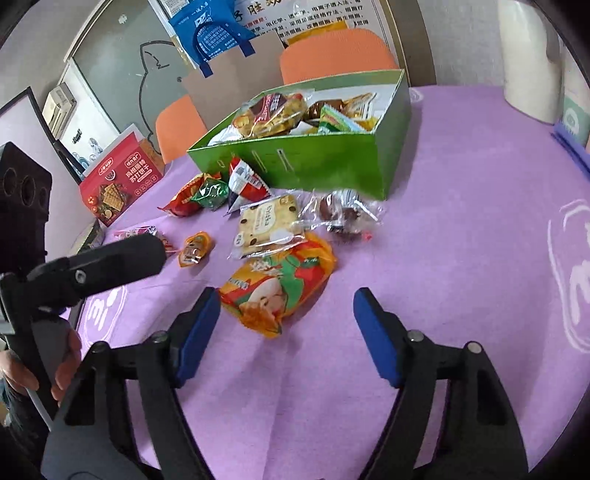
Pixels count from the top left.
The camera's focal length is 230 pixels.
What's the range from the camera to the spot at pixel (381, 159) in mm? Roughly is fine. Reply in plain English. It's about 159mm away.
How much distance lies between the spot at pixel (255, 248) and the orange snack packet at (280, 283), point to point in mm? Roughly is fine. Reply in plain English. Just about 43mm.
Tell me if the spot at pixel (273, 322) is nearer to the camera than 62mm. No.
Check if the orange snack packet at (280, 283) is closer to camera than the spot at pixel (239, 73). Yes.
